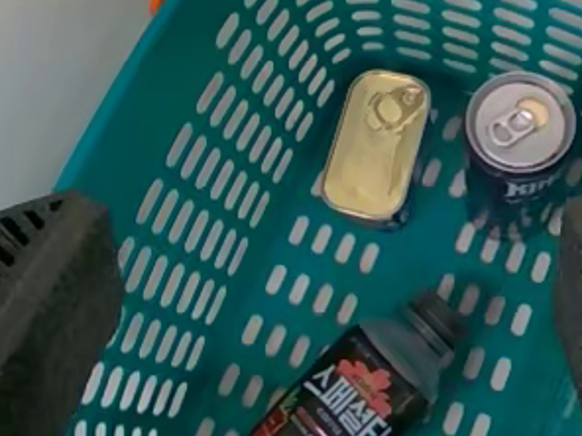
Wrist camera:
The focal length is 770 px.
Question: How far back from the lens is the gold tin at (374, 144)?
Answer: about 0.495 m

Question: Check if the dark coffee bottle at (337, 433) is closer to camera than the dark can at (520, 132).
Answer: nope

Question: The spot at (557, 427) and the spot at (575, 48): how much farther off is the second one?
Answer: about 0.092 m

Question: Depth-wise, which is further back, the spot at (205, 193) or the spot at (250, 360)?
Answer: the spot at (250, 360)

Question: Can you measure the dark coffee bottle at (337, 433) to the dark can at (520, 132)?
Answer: about 0.195 m

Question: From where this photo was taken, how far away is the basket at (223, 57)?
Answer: about 0.428 m

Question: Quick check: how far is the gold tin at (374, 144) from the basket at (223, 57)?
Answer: about 0.121 m

